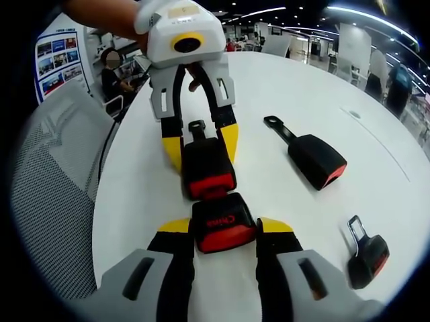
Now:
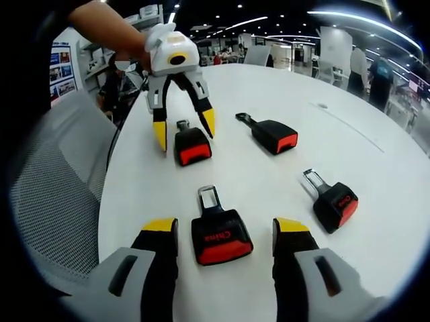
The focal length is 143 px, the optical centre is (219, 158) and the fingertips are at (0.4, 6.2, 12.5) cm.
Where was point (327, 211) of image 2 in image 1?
[360, 269]
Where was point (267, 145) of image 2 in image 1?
[308, 173]
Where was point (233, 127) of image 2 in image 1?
[262, 134]
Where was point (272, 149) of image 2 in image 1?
[316, 183]
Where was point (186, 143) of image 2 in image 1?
[200, 170]
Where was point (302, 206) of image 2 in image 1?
[337, 257]
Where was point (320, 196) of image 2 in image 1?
[359, 253]
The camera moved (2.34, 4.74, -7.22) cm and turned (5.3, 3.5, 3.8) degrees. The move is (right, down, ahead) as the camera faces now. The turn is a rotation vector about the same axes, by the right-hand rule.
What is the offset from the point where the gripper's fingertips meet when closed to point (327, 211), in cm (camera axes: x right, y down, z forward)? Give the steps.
In image 1: (360, 269)
Lens distortion: too large to triangulate
Estimated depth ≈ 11.1 cm
Right of the camera ≈ 11.7 cm
Down from the camera ≈ 5.8 cm
Offset = (right, down, depth) - fingertips = (11.7, 5.8, 11.1) - (0.4, 6.2, 12.5) = (11.3, -0.4, -1.4) cm
Is that point where the fingertips would close? no
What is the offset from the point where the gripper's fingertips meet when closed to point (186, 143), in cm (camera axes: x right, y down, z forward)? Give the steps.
In image 1: (200, 170)
Lens distortion: small
Without the rotation = (200, 170) rotated by (-5.3, -3.5, -3.8) degrees = (192, 185)
Shift in y = 185 - 143 = 42 px
Pixels from centre = 185 - 158 = 27 px
Depth = (focal length · move down - pixels from centre · move ahead) / shift = (143 · 4.74 - 27 · (-7.22)) / 42 = (677.82 - (-194.94)) / 42 = 872.76 / 42 = 20.8 cm
Right of the camera = (x - centre x) · depth / focal length = (186 - 219) · 20.8 / 143 = -4.8 cm
Down from the camera = (y - centre y) · depth / focal length = (143 - 158) · 20.8 / 143 = -2.2 cm
Offset = (right, down, depth) - fingertips = (-4.8, -2.2, 20.8) - (0.4, 6.2, 12.5) = (-5.2, -8.4, 8.3) cm
Is that point where the fingertips would close? no
